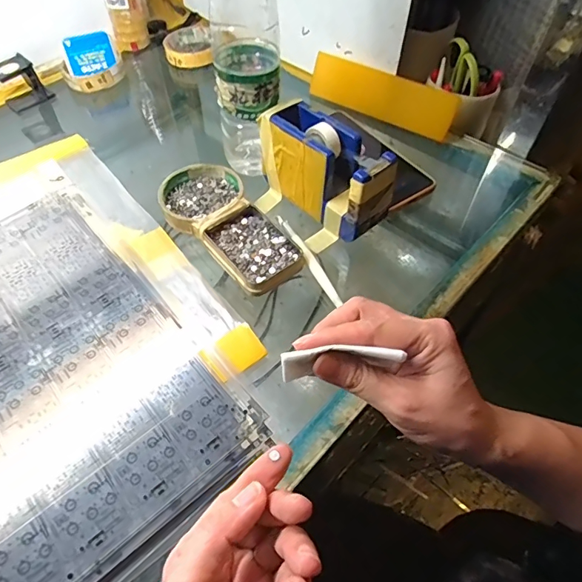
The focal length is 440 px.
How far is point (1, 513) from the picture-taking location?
0.271 m

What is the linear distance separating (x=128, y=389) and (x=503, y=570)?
1.333 feet

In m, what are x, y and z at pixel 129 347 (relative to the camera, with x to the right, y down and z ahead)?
(-0.125, 0.044, 0.338)

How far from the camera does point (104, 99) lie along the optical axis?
613 mm

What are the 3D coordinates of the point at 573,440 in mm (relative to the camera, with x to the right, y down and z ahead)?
(174, 93, 280)

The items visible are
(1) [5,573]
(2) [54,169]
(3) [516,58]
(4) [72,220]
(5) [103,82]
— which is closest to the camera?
(1) [5,573]

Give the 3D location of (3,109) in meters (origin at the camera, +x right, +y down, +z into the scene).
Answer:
(-0.397, -0.249, 0.595)

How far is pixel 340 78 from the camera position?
0.564 m

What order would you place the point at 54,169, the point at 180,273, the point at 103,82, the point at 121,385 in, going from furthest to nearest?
the point at 103,82 → the point at 54,169 → the point at 180,273 → the point at 121,385

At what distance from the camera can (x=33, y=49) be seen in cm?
62.7

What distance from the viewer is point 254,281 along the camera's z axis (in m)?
0.385

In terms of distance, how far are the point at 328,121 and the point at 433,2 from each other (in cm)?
28.4

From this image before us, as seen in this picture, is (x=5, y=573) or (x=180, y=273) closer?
(x=5, y=573)

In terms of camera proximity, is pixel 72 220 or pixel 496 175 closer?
pixel 72 220

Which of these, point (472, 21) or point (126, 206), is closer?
point (126, 206)

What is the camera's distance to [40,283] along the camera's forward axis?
0.379 m

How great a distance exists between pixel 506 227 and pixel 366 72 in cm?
25.7

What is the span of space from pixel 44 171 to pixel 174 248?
193 millimetres

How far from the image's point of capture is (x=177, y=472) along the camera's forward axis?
292 mm

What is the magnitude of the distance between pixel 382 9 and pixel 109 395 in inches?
18.88

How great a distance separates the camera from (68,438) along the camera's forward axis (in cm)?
29.8

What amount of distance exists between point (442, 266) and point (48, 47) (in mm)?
653

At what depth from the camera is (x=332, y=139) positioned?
0.395 meters
